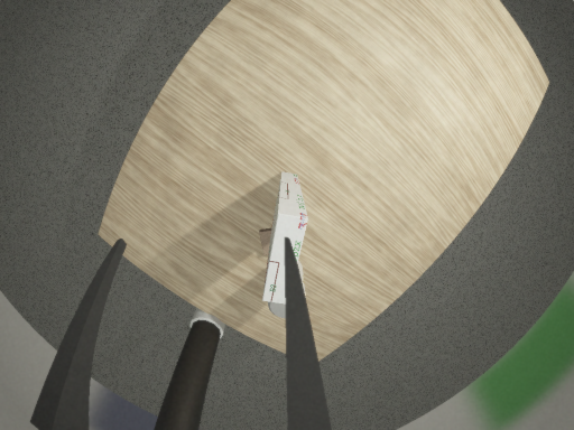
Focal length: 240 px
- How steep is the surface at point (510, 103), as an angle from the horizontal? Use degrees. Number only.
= 0
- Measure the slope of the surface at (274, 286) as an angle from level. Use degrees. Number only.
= 0
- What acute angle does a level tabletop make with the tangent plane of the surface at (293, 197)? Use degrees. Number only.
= 90
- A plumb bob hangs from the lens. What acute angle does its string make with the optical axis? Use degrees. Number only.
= 20
